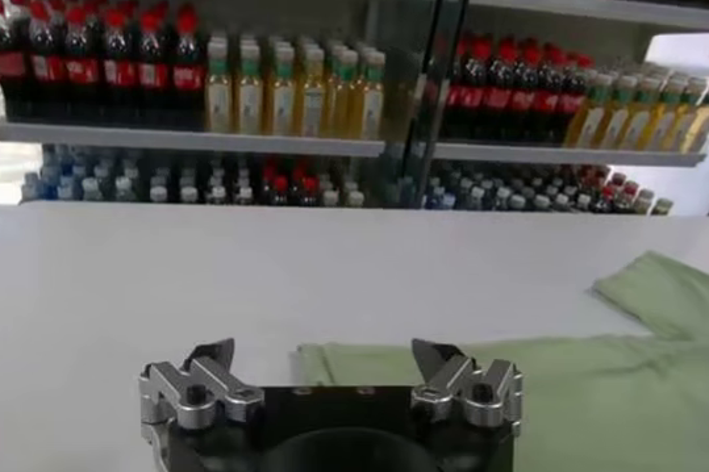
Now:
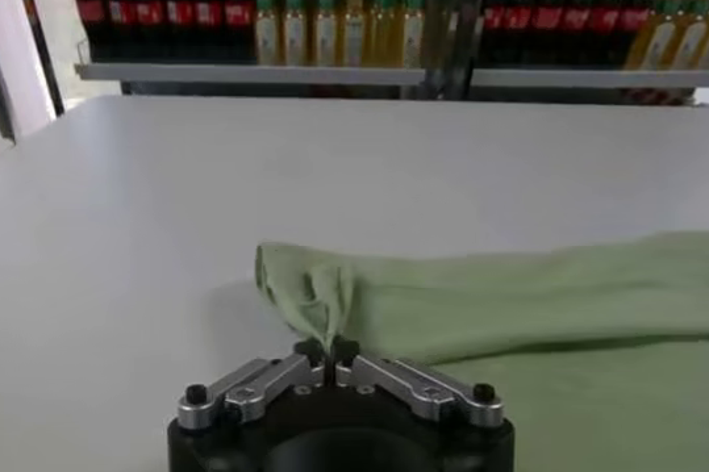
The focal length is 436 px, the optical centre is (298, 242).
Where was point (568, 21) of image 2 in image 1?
[516, 102]
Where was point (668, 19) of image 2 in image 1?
[598, 104]
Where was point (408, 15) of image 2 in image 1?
[368, 87]
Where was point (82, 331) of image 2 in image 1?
out of view
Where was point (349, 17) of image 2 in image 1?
[308, 87]
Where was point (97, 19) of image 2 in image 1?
[17, 74]
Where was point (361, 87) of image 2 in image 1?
[313, 152]
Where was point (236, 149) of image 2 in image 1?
[227, 304]
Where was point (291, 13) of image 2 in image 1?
[246, 80]
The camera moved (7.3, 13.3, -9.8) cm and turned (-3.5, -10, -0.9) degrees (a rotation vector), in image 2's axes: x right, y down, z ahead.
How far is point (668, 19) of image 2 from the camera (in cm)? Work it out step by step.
Same point in image 1: (598, 104)
Lens distortion: small
With the camera's turn undone = (598, 104) rotated by (3.5, 10, 0.9) degrees = (739, 56)
Shift in x = 739 − 668 = 71 px
Pixels from centre = 739 − 298 = 441 px
Depth = (focal length × move right − pixels from centre × move ahead) / shift = (436 × 7.3 − 441 × (-9.8)) / 71 = (3182.8 − (-4321.8)) / 71 = 7504.6 / 71 = 105.7 cm
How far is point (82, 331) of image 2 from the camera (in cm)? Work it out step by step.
Same point in image 1: out of view, so can't triangulate
Depth by eye ≈ 25.4 cm
